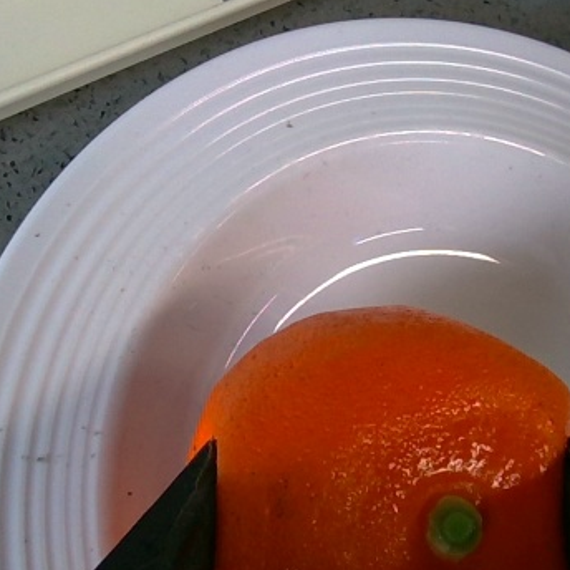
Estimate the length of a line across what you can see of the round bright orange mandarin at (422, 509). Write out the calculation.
Physical size ~ 4.7 cm
Edge pixels: (219, 518), (560, 504)
Apparent size = sqrt((560 - 219)**2 + (518 - 504)**2) = 341 px
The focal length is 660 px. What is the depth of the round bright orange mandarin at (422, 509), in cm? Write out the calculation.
Distance = focal length * physical size / apparent size = 660 * 4.7 / 341 = 9.1 cm
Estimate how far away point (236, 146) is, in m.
0.146
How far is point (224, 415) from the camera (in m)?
0.095
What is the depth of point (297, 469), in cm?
8.8
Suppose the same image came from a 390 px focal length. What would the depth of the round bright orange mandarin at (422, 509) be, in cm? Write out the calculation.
Distance = focal length * physical size / apparent size = 390 * 4.7 / 341 = 5.4 cm
